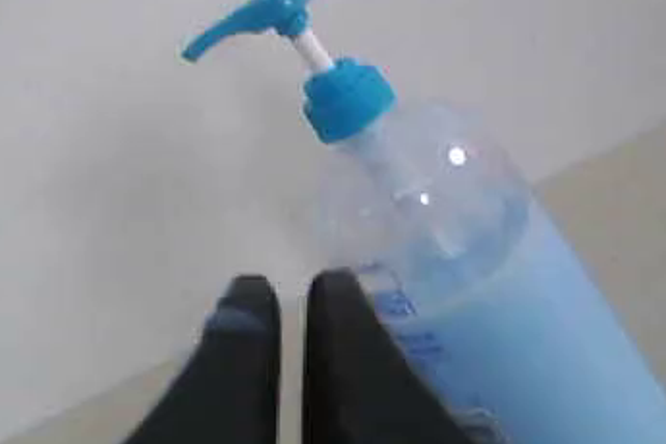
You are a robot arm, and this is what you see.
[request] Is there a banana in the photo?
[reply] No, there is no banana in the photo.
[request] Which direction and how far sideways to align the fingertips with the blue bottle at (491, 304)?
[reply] 7.3 centimetres to the right
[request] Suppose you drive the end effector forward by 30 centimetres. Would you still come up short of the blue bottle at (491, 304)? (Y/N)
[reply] N
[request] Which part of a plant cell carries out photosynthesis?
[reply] The chloroplast
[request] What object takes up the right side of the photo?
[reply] It is a clear pump bottle holding a light blue liquid.
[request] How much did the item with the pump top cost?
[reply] The photo can't tell us.
